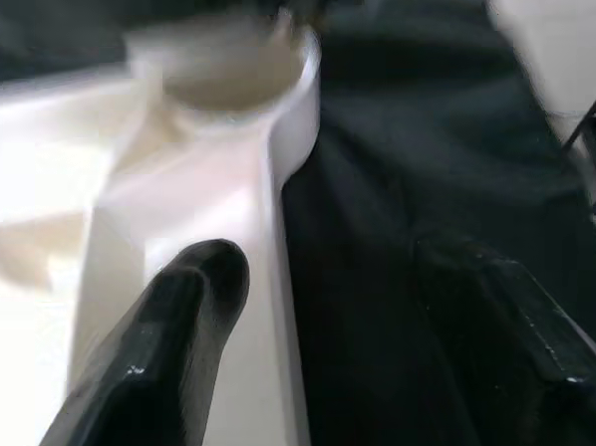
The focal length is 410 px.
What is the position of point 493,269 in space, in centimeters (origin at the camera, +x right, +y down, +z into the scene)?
(3.4, 0.8, 7.0)

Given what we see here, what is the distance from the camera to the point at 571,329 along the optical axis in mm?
61

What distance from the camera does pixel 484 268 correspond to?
71 millimetres

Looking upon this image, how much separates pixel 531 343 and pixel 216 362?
0.178ft

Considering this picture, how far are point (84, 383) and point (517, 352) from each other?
64 mm

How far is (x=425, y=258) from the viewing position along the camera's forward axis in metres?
0.090

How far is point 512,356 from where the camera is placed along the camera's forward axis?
0.199ft

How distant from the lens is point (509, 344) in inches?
2.41

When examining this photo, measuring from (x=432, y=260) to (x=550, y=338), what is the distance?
31 millimetres

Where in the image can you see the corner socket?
[234, 73]

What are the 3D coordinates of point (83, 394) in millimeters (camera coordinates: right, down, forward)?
(-31, 25, 57)

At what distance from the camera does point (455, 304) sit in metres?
0.076

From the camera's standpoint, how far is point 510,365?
0.061 meters

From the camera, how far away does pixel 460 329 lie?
74 millimetres
